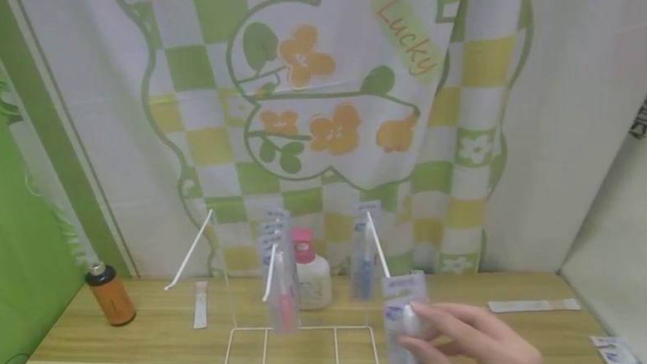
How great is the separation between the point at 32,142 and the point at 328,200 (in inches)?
22.52

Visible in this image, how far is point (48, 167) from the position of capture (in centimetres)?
72.1

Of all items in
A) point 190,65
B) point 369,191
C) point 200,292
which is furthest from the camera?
point 200,292

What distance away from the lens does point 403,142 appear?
66.2cm

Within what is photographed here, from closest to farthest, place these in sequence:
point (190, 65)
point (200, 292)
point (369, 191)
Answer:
point (190, 65) < point (369, 191) < point (200, 292)

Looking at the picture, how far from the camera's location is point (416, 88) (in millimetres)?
613

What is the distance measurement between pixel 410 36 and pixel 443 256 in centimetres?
46.7

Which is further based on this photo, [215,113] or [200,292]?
[200,292]

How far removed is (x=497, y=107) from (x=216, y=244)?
1.812ft

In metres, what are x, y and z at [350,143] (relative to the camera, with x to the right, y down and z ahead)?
(0.041, -0.068, 0.674)

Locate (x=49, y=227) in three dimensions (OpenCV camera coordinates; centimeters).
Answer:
(-57.9, 10.2, 76.9)

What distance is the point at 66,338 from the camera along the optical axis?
2.321 feet

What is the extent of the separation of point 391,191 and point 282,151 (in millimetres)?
205

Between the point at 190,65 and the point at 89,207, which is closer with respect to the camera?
the point at 190,65

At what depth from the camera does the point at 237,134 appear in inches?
26.01

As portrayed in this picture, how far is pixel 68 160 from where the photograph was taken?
710 millimetres

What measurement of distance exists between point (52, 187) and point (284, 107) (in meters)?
0.516

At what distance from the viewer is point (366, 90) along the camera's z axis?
0.633m

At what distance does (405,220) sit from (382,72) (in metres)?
0.316

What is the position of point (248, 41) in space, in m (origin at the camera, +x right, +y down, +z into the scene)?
(-0.108, -0.223, 0.587)

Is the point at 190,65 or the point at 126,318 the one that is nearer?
the point at 190,65

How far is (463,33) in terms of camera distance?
60.1 cm

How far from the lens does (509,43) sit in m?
0.609
